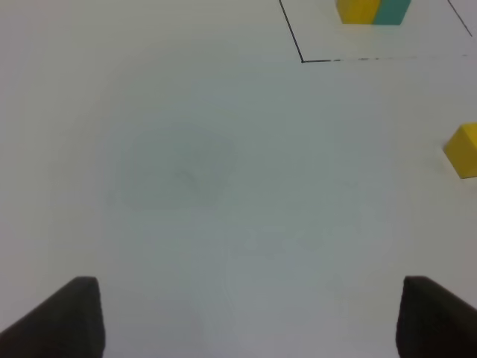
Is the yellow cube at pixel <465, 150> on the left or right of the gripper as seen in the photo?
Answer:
Right for the yellow cube at pixel <465, 150>.
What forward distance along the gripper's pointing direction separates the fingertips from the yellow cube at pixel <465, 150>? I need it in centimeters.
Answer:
The yellow cube at pixel <465, 150> is 30.3 cm ahead.
